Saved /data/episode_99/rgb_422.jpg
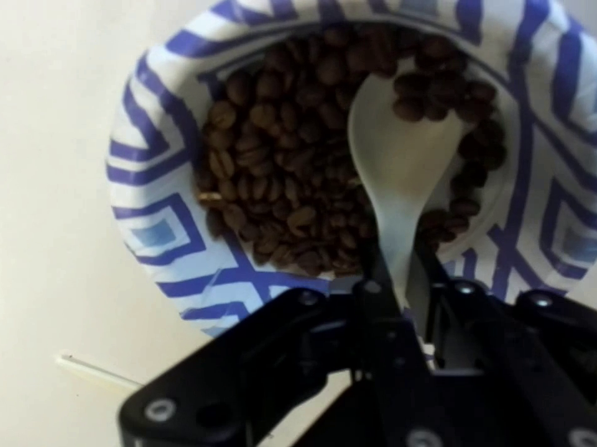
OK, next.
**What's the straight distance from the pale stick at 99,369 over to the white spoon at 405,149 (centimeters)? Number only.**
23.1

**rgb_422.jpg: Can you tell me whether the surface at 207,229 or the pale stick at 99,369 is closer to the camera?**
surface at 207,229

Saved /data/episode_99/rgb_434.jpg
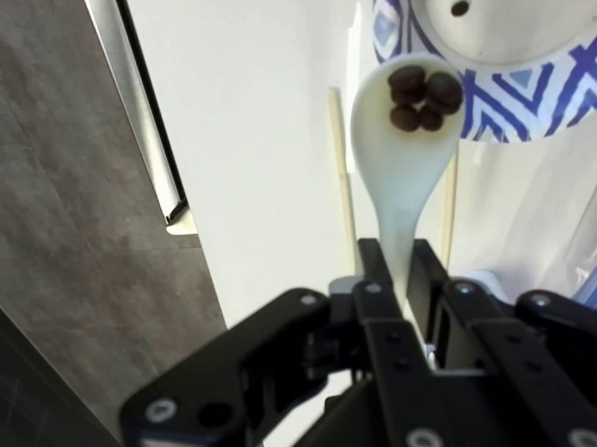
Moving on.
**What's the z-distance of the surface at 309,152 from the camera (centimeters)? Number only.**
28.2

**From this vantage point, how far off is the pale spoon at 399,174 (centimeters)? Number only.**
15.8

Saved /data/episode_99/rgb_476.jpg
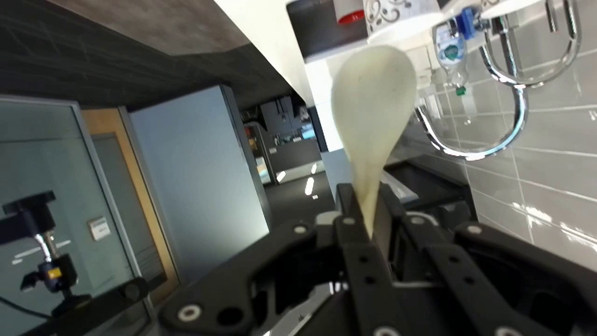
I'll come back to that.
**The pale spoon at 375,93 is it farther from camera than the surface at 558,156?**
No

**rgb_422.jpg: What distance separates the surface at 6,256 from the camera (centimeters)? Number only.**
21.8

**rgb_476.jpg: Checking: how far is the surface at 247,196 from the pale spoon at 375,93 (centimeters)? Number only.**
536.6

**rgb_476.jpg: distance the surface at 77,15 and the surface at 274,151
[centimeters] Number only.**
504.7

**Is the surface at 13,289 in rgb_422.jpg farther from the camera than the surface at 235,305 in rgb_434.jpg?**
No

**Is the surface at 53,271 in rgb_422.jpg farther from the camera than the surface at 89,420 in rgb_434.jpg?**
No

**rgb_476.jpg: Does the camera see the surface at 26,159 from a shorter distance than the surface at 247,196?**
Yes

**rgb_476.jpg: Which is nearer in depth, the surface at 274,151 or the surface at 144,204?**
surface at 144,204

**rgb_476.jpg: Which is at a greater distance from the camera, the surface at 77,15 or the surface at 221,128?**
surface at 221,128

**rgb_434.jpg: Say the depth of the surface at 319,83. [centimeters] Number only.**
24.9

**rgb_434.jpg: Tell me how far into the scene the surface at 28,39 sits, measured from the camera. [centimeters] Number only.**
109.3

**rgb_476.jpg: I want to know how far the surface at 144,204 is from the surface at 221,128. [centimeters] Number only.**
165.6

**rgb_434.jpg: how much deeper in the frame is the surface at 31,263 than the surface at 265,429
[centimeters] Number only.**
155.6

